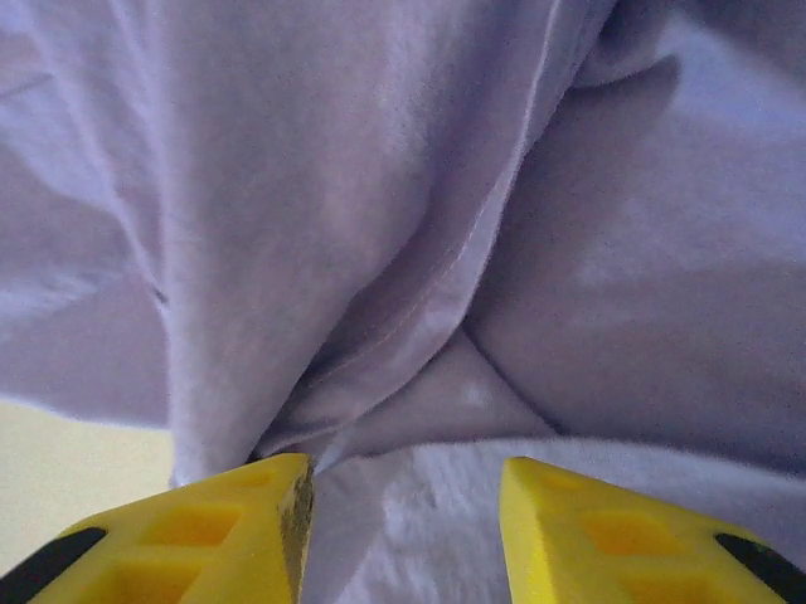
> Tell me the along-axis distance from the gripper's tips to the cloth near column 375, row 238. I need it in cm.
3.9 centimetres.
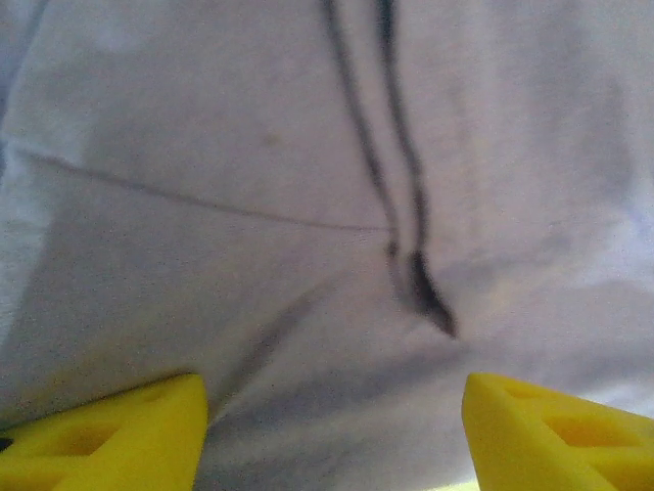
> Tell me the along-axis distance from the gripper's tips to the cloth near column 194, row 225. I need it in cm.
1.1 centimetres.
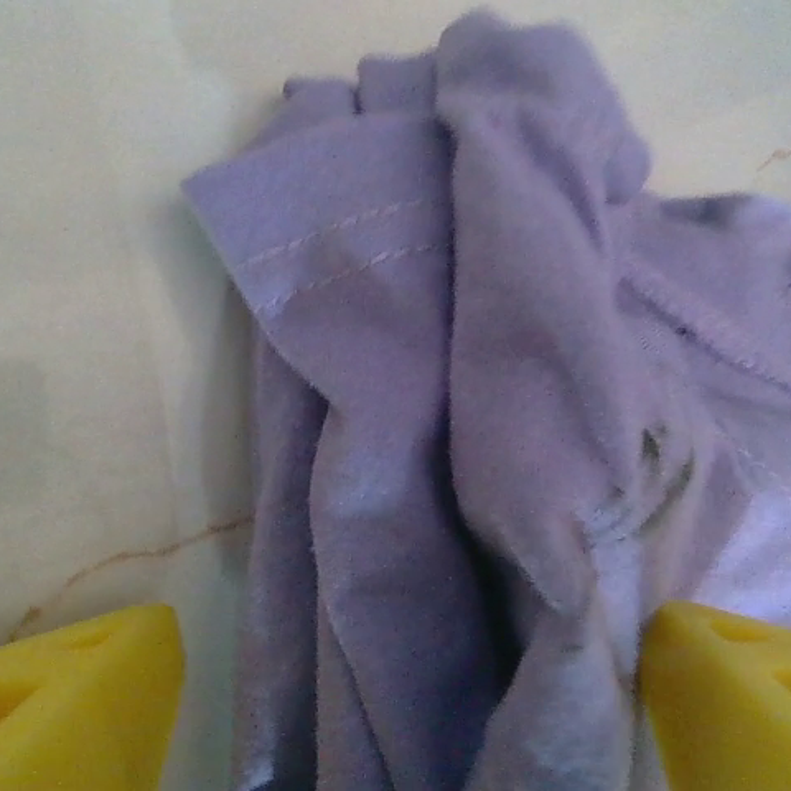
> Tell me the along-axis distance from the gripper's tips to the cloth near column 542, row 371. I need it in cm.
1.3 centimetres.
